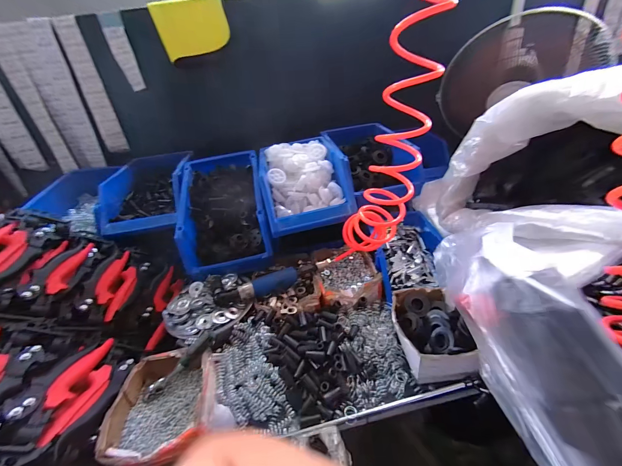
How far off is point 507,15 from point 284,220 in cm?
91.8

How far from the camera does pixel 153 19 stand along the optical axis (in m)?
0.721

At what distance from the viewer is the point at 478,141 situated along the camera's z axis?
0.512m

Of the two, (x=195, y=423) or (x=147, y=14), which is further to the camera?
(x=147, y=14)

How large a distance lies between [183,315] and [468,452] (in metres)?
0.616

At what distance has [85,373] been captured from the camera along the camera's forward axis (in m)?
0.410

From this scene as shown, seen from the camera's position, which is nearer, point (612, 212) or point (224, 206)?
point (612, 212)

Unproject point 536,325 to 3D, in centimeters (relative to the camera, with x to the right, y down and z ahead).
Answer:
(16.9, 6.9, 20.5)

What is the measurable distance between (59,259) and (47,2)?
4.595ft

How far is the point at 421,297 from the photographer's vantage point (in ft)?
1.684

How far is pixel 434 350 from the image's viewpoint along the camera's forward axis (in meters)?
0.449

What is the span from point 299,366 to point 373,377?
0.125m

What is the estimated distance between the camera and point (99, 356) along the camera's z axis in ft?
1.451

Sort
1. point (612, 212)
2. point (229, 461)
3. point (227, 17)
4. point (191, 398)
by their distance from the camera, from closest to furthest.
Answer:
point (229, 461), point (612, 212), point (191, 398), point (227, 17)

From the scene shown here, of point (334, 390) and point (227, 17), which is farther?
point (227, 17)

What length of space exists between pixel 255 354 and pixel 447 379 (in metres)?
0.318

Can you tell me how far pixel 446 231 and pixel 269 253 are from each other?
1.269ft

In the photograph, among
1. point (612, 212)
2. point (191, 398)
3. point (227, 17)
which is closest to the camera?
point (612, 212)

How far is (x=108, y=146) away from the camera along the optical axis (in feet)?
2.802

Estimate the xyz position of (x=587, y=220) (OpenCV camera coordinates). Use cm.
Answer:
(36.4, -1.7, 36.0)

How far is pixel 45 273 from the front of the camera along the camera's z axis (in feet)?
1.574

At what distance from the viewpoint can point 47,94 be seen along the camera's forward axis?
0.774 meters

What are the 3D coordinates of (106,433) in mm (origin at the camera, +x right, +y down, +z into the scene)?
(-278, 272, 371)
